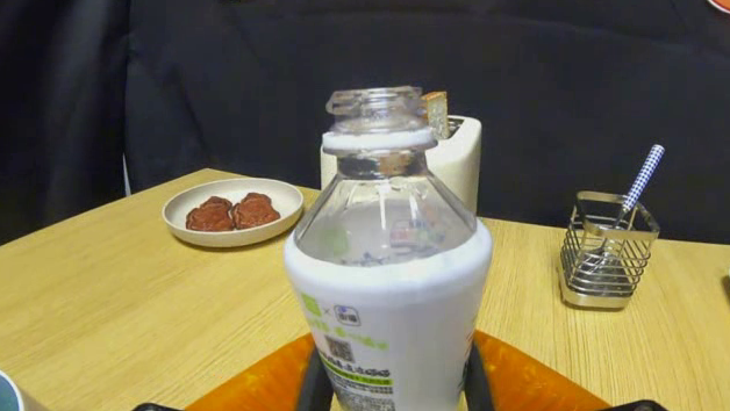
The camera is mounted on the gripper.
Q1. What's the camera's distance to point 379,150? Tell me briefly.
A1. The estimated depth of point 379,150 from the camera is 9.2 centimeters.

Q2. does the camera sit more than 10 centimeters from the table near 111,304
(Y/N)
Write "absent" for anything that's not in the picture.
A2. Y

